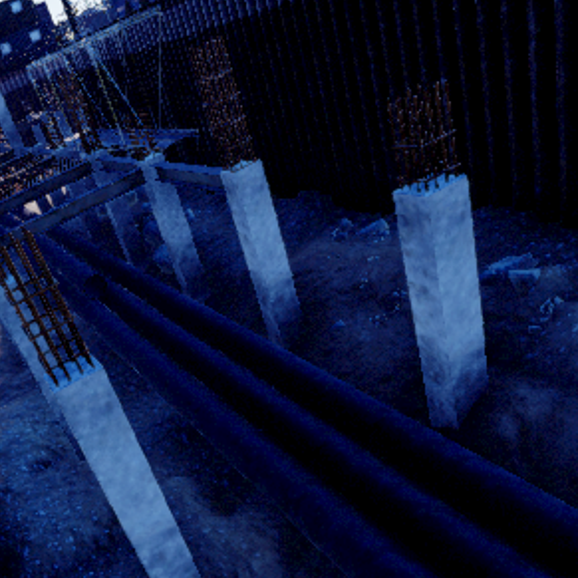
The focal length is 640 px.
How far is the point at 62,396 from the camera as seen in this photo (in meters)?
6.46

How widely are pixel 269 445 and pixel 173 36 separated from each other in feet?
57.8

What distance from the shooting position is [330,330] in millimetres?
13772

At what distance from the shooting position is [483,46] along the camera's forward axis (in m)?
13.1

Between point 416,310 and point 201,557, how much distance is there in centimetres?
488

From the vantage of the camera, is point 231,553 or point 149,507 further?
point 231,553

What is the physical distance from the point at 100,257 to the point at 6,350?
4647 millimetres

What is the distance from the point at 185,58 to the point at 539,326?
16.3 meters

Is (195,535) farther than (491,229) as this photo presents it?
No

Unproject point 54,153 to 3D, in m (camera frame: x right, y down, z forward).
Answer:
(-9.24, -5.19, 25.07)

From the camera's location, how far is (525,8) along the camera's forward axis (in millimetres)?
12347

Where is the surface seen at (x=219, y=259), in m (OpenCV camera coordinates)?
(-2.19, -0.79, 19.68)

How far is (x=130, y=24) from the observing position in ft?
82.1

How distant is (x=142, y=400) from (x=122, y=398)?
0.60m

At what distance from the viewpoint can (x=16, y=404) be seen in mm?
15591

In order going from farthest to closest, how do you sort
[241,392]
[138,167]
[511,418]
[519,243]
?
[138,167]
[519,243]
[241,392]
[511,418]

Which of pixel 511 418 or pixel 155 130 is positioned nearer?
pixel 511 418

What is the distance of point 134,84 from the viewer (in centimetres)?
2760

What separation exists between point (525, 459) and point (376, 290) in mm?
5555

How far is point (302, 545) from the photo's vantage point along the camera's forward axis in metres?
10.1

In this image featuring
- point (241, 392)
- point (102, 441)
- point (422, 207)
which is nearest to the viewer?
point (102, 441)

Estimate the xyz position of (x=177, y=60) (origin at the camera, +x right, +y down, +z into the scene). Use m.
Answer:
(-4.01, -7.52, 23.33)

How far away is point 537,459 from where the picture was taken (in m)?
9.14
